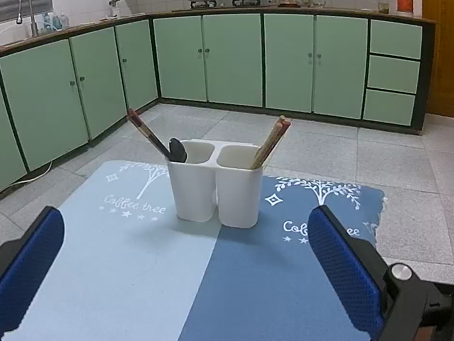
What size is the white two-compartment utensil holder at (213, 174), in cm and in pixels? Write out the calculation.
Physical size ≈ 14.1 cm
Opposite edges: (170, 178), (259, 187)
Size in pixels = √((259 − 170)² + (187 − 178)²) = 89 px
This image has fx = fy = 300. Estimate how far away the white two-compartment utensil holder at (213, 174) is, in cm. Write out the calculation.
Depth = focal length × physical size ÷ size in pixels = 300 × 14.1 ÷ 89 = 47.5 cm
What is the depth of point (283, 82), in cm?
201.1
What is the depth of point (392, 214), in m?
1.050
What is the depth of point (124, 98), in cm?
220.8
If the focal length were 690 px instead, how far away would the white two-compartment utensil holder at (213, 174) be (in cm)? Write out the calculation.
Depth = focal length × physical size ÷ size in pixels = 690 × 14.1 ÷ 89 = 109.3 cm
